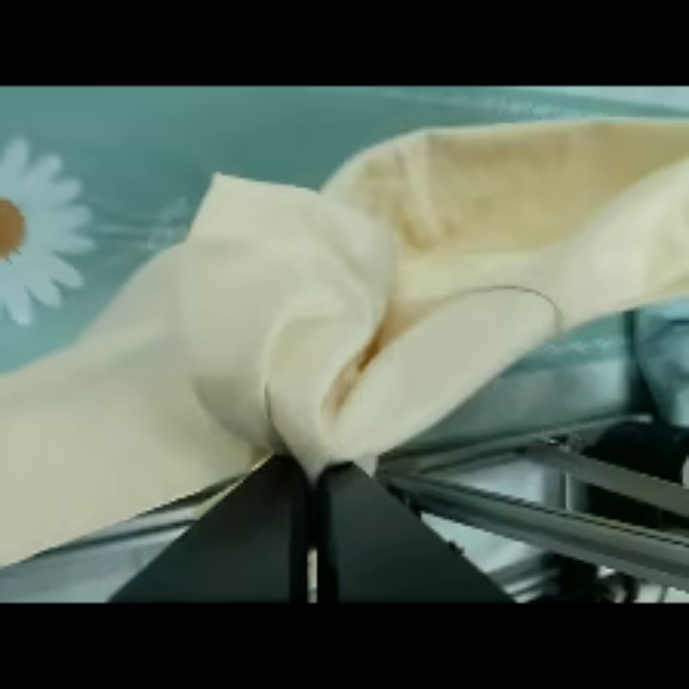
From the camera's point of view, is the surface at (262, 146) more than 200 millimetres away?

yep

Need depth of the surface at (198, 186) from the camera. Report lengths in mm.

498

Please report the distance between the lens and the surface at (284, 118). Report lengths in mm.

534

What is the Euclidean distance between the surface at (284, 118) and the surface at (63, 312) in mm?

213

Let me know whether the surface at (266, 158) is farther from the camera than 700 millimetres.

nope

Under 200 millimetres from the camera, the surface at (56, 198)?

nope

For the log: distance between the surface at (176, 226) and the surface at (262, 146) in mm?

91

